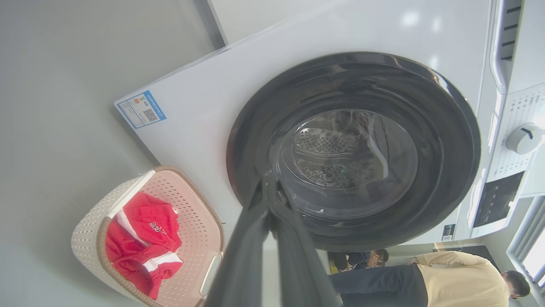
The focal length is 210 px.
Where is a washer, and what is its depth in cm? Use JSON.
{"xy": [351, 101], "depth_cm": 34.9}
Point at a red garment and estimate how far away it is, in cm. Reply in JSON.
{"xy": [142, 240], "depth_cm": 43.0}
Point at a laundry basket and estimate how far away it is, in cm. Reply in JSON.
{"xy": [163, 182], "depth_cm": 48.7}
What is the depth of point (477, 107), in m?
0.34
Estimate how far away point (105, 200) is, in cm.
37.3
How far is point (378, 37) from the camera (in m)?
0.30
